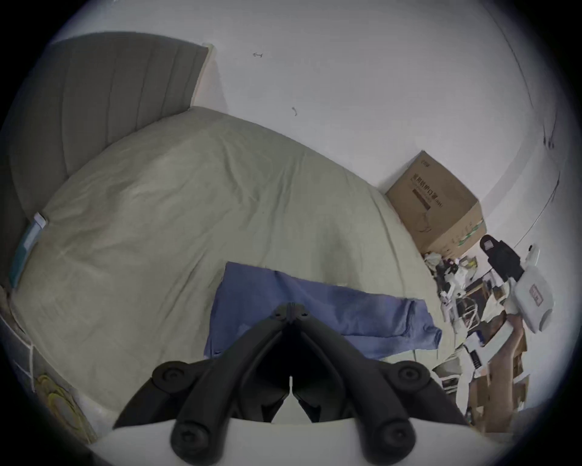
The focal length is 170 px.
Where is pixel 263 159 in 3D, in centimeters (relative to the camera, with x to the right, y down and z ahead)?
(-9.9, -26.3, 56.5)

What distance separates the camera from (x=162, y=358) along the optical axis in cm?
13.1

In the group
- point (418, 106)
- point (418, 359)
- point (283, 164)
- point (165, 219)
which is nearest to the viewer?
point (165, 219)

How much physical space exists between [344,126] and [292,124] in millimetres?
312

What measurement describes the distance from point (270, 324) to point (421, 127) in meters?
1.410

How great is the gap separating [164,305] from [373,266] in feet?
1.673

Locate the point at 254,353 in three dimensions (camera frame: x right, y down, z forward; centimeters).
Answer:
(-1.6, 5.1, 6.1)

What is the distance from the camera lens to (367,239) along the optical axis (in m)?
0.559

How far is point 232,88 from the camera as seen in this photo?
68.5 centimetres

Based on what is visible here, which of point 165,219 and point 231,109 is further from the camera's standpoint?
point 231,109

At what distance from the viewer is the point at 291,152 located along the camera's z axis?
754mm

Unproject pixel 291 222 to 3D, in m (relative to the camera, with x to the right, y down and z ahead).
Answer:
(0.000, -0.027, 0.411)

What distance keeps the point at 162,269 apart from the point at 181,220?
0.101 m

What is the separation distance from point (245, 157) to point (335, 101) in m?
0.685

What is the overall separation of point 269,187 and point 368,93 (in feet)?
2.890

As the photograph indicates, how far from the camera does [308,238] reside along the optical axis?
40.4cm

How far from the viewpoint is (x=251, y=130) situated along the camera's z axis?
0.737m

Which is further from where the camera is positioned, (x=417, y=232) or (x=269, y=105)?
(x=417, y=232)

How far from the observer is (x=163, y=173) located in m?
0.310

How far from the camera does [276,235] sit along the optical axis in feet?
1.180

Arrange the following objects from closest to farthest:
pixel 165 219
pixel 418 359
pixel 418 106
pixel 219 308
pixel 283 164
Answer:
pixel 219 308 < pixel 165 219 < pixel 418 359 < pixel 283 164 < pixel 418 106

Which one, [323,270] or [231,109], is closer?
[323,270]

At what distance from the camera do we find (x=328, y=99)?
76.0 centimetres
